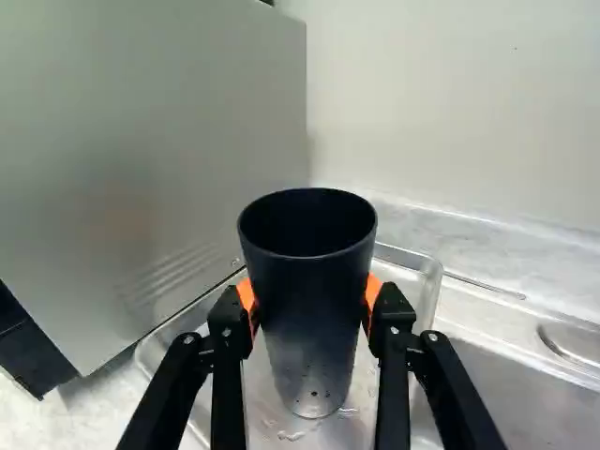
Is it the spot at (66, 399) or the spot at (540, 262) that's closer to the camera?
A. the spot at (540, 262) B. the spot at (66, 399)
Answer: B.
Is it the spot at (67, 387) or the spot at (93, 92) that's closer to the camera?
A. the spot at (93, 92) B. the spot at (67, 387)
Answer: A.
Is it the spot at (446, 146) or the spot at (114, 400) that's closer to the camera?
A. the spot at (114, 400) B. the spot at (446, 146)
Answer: A.
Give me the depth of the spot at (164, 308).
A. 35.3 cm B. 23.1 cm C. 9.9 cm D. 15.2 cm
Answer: B.
